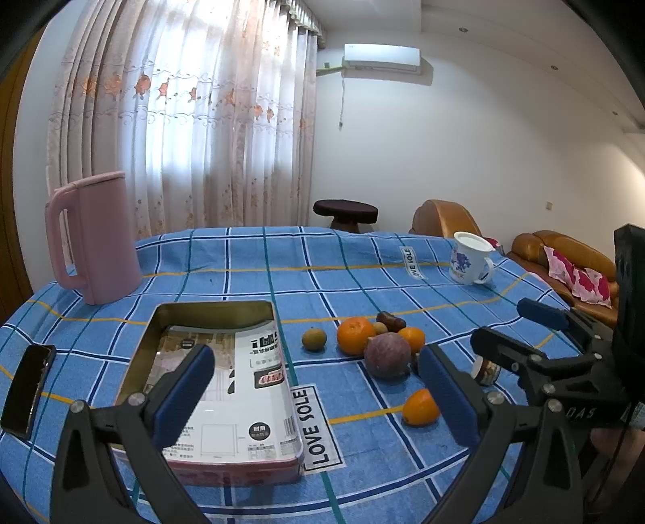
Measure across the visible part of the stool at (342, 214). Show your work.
True size: about 57.6 cm
Opposite edges: (313, 210), (376, 220)
Apparent size = sqrt((376 - 313)^2 + (220 - 210)^2) = 64 px
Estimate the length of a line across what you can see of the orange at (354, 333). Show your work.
True size: about 4.7 cm
Opposite edges: (343, 351), (365, 318)
Apparent size = sqrt((365 - 343)^2 + (351 - 318)^2) = 40 px
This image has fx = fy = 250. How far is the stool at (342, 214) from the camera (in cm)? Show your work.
Depth = focal length * true size / apparent size = 250 * 57.6 / 64 = 225.0 cm
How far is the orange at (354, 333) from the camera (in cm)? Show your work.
Depth = focal length * true size / apparent size = 250 * 4.7 / 40 = 29.4 cm
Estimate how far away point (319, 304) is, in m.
0.376
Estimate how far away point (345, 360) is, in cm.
27.3
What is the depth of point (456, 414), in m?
0.067
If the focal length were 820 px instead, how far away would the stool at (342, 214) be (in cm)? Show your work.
Depth = focal length * true size / apparent size = 820 * 57.6 / 64 = 738.0 cm
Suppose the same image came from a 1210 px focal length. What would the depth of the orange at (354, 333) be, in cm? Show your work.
Depth = focal length * true size / apparent size = 1210 * 4.7 / 40 = 142.2 cm
